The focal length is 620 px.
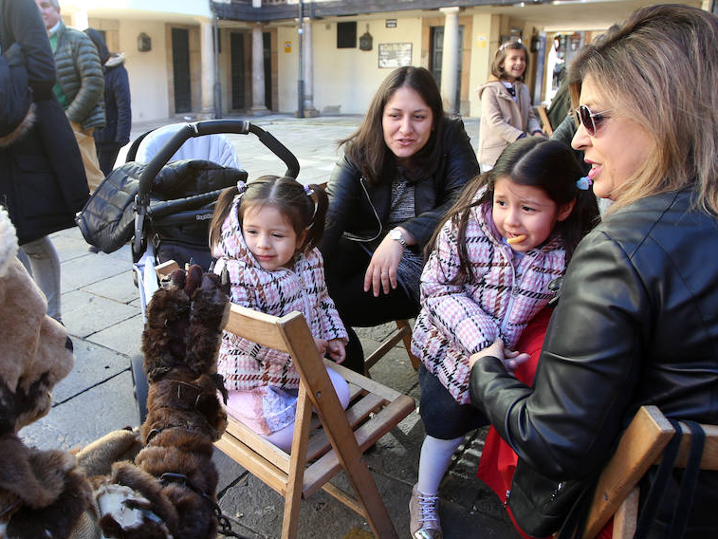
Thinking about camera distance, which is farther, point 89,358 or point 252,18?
point 252,18

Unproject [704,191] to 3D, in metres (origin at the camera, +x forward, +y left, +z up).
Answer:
(1.32, -0.69, 0.16)

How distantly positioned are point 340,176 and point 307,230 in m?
0.73

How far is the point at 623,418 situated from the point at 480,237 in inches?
35.6

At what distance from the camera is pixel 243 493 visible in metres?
2.33

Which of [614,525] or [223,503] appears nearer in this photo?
[614,525]

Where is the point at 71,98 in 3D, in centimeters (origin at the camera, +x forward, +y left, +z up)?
(498, 245, 146)

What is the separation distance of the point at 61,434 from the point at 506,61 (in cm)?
435

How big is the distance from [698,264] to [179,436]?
1028mm

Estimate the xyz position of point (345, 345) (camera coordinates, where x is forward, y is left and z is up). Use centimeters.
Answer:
(242, 6, -30)

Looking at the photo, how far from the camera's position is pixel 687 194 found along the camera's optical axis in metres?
1.34

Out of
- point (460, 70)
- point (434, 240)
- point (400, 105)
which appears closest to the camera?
point (434, 240)

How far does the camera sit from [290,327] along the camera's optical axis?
146 centimetres

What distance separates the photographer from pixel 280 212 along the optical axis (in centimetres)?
209

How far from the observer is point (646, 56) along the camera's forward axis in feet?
4.78

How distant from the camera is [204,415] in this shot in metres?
1.21

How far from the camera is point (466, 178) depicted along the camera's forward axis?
2.90 meters

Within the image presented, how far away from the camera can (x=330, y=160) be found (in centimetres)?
957

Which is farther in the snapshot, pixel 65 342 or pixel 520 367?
pixel 520 367

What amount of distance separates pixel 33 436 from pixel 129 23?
54.3 feet

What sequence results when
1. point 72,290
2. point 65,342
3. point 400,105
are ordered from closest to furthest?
point 65,342 → point 400,105 → point 72,290

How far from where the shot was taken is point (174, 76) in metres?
18.0

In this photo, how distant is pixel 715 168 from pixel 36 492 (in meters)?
1.39
